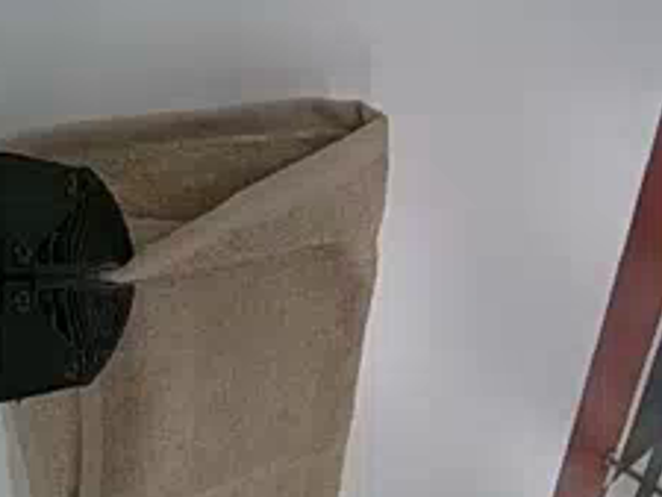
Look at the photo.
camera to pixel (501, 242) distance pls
about 42.9 centimeters
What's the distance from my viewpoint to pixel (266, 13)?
about 25.7 centimeters
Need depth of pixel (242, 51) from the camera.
about 25.7 centimeters
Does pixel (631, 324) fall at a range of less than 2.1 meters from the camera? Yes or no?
no
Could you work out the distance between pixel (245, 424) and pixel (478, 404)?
about 23.9 centimeters
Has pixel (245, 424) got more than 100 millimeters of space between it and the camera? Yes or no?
yes
